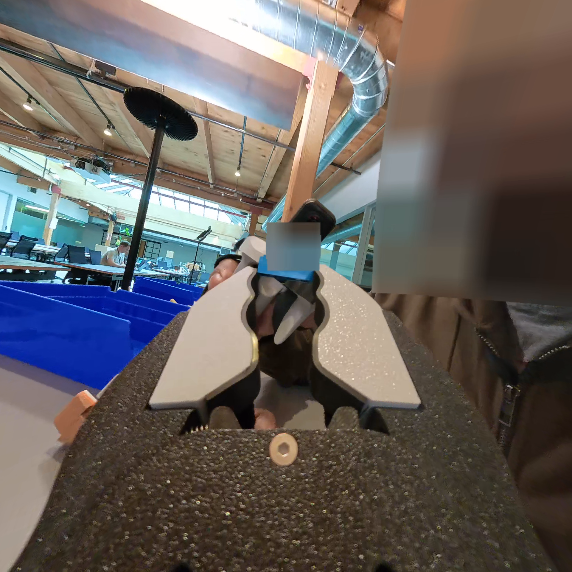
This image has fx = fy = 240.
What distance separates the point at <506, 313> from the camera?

24.0cm, roughly.

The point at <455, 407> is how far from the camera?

Somewhere near 6.1cm.

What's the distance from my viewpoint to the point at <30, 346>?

It's 34.2cm away.

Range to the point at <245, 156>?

478.9cm, roughly.

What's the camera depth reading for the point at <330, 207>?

454.9cm, roughly.

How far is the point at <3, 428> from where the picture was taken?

It's 22.6cm away.

